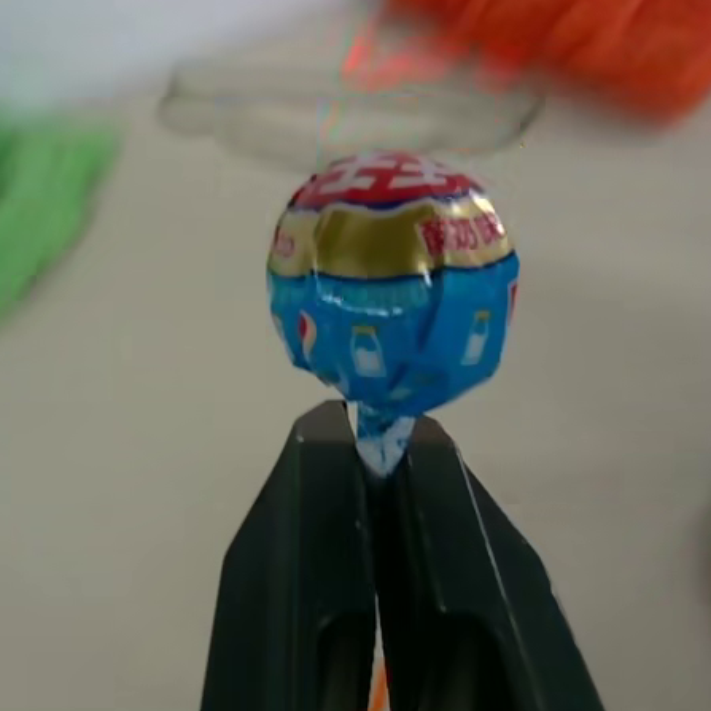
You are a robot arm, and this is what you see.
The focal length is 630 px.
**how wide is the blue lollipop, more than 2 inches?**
No.

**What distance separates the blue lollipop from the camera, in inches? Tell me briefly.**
The range from the camera to the blue lollipop is 2.6 inches.

